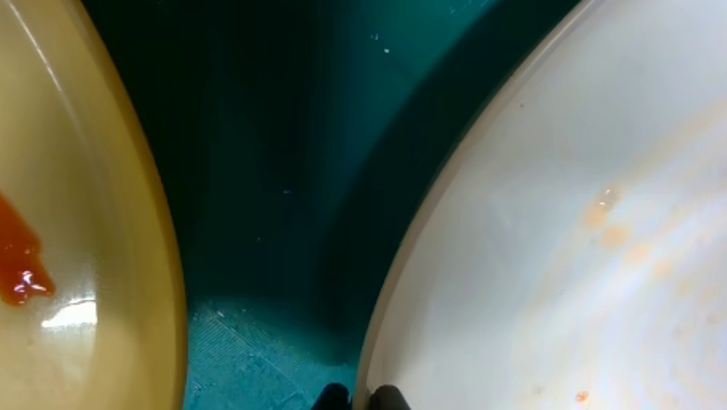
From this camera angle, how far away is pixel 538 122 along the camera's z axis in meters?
0.09

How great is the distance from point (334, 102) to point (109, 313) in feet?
0.17

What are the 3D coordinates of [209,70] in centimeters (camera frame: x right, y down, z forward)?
(-2.3, -2.0, 7.8)

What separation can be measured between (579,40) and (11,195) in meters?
0.09

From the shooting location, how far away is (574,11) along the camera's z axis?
0.08 metres

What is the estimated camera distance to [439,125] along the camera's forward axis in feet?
0.28

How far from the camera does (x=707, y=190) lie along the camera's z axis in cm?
9.6

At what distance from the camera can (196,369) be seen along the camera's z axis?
0.324ft

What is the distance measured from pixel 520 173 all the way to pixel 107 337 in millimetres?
77

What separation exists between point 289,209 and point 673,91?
68mm

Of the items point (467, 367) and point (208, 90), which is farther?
point (467, 367)

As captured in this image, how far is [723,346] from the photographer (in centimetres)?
11.1

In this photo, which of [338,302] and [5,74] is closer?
[5,74]

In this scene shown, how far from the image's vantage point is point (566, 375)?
0.11 m

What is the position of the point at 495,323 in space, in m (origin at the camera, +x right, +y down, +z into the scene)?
(0.025, 0.023, 0.099)

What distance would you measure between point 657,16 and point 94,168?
91 mm

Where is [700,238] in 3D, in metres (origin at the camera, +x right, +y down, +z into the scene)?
(0.065, 0.006, 0.100)

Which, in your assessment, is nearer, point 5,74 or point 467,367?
point 5,74

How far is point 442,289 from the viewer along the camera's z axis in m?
0.10

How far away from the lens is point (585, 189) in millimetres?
92
